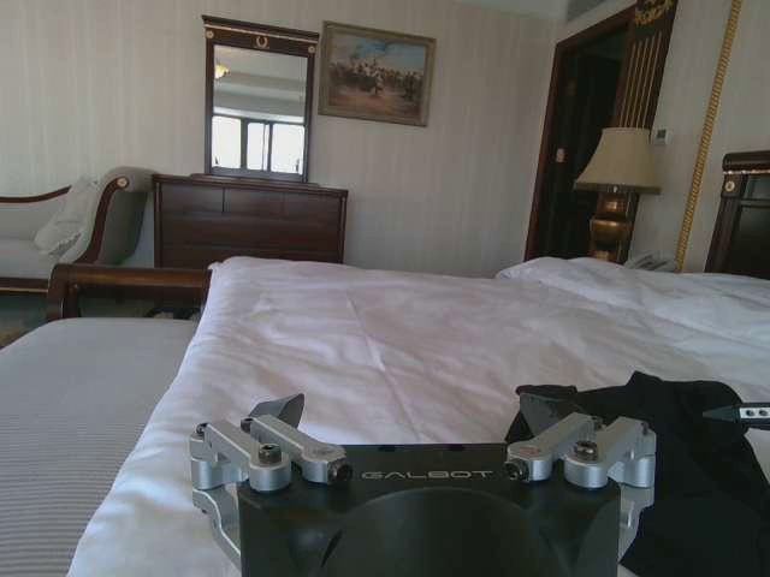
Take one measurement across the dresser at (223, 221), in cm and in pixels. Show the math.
Actual span ~ 111.2 cm
Edges: (155, 220), (344, 225)
Apparent span = sqrt((344 - 155)**2 + (225 - 220)**2) = 189 px
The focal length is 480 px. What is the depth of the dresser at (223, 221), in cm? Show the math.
Distance = focal length * actual span / apparent span = 480 * 111.2 / 189 = 282.4 cm
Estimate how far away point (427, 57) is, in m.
3.336
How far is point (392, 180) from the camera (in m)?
3.491
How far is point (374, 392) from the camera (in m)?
0.616
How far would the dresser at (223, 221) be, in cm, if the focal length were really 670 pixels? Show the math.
Distance = focal length * actual span / apparent span = 670 * 111.2 / 189 = 394.2 cm
